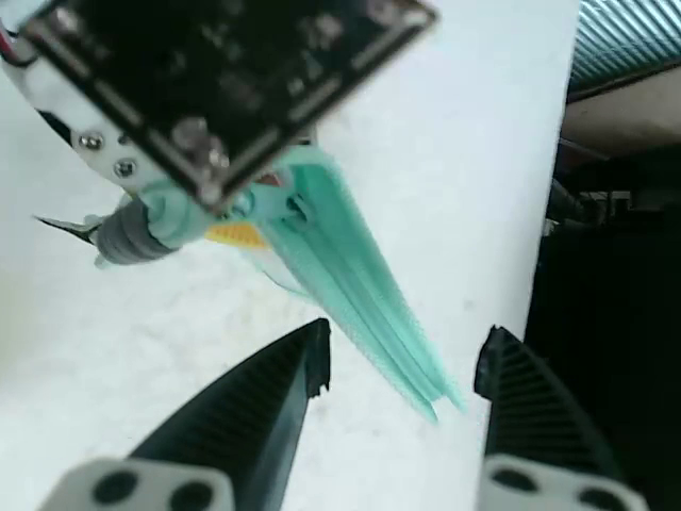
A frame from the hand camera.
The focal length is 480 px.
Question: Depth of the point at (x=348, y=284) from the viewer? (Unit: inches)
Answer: 5.4

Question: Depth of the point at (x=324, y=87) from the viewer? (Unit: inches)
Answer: 2.6

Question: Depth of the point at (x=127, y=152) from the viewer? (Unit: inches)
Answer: 4.6

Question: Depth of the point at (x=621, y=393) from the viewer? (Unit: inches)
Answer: 20.2

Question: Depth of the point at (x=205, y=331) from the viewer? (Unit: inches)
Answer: 12.6

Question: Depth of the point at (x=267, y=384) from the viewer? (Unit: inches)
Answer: 4.1

